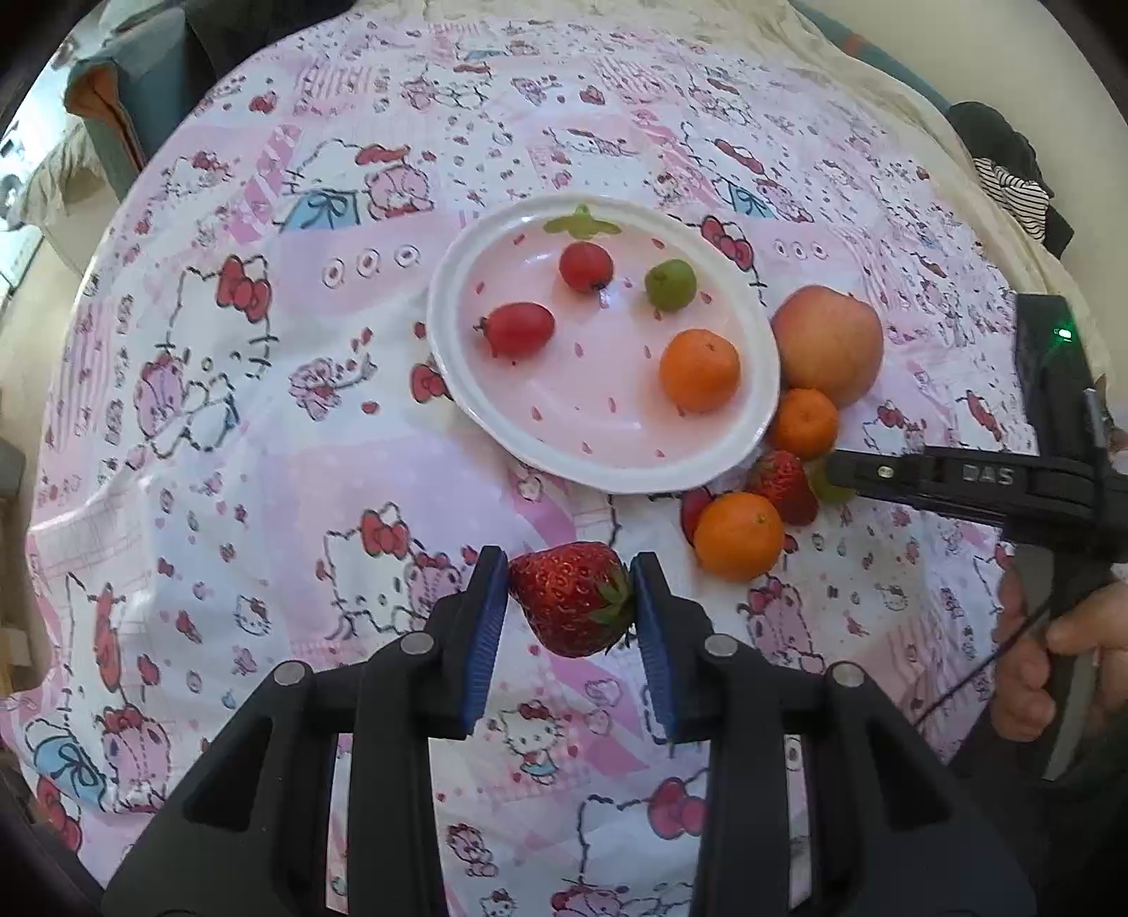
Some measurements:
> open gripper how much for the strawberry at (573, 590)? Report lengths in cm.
3.0 centimetres.
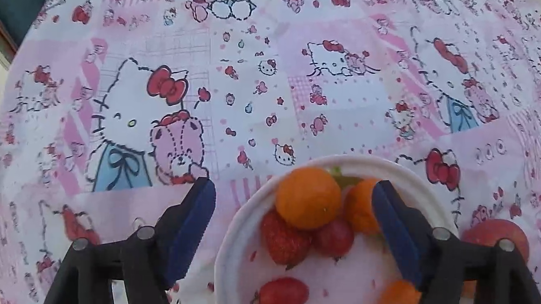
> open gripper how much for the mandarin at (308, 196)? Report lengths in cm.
4.3 centimetres.
